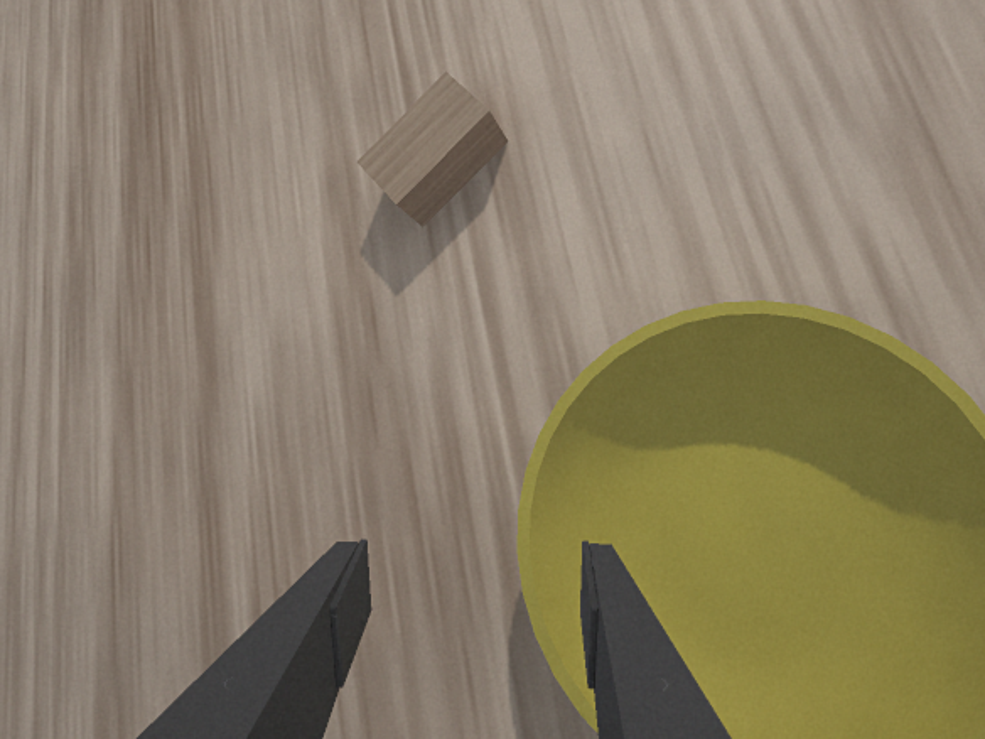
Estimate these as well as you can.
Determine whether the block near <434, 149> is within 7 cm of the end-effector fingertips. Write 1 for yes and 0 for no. 0
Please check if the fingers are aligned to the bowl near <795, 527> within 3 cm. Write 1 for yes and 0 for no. 0
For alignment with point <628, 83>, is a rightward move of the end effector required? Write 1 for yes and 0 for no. 1
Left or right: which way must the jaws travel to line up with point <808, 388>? right
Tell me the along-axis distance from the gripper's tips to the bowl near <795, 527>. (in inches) 1.2
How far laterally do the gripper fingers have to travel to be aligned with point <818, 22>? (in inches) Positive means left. -3.6
